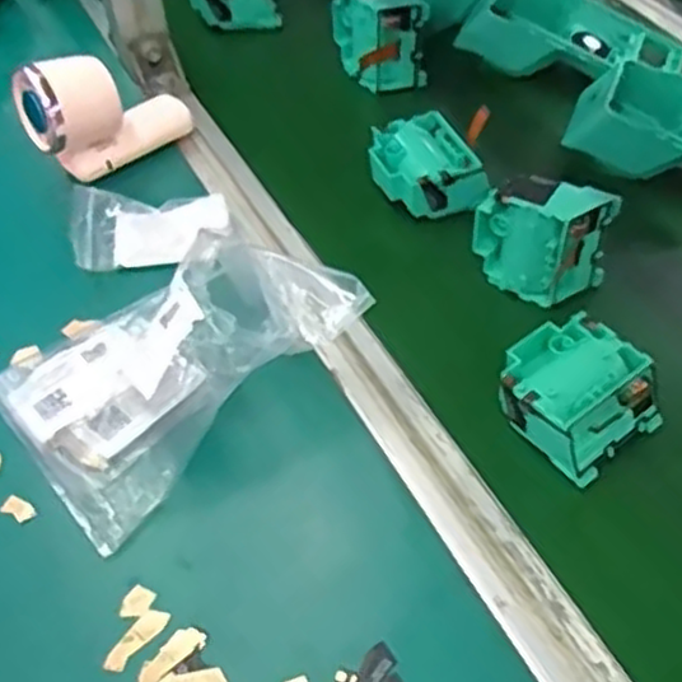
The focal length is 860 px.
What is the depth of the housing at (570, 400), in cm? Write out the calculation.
Endpoints: (531, 332), (624, 445)
Physical size ≈ 8.4 cm
Size in the image = √((624 - 531)² + (445 - 332)²) = 146 px
Depth = focal length · physical size / size in the image = 860 · 8.4 / 146 = 49.5 cm
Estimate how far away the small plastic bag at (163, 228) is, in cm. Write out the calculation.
Endpoints: (69, 220), (229, 231)
Physical size ≈ 11.2 cm
Size in the image = √((229 - 69)² + (231 - 220)²) = 160 px
Depth = focal length · physical size / size in the image = 860 · 11.2 / 160 = 60.2 cm
